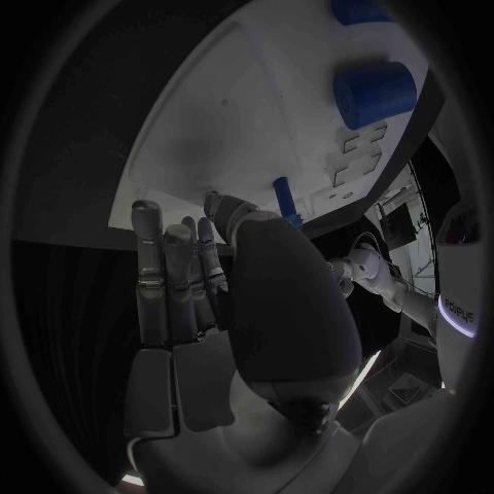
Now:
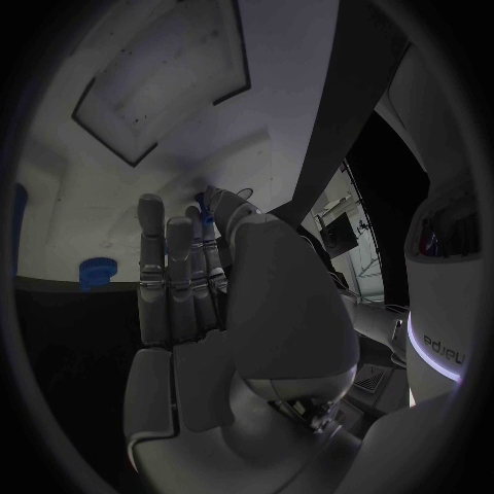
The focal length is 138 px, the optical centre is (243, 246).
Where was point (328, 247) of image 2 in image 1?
[387, 238]
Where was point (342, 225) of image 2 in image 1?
[401, 216]
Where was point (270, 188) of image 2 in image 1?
[359, 191]
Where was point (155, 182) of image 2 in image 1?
[320, 188]
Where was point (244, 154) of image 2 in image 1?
[357, 180]
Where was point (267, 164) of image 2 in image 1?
[363, 182]
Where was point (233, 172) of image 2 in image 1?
[349, 186]
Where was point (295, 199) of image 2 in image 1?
[368, 195]
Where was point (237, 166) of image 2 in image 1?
[352, 184]
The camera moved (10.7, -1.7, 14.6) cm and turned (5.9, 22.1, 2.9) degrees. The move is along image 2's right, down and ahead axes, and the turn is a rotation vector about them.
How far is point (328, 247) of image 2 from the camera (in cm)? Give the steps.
Same point in image 1: (387, 238)
Lens distortion: too large to triangulate
Depth ≈ 157.5 cm
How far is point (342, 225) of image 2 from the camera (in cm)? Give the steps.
Same point in image 1: (401, 216)
Lens distortion: too large to triangulate
Depth ≈ 138.6 cm
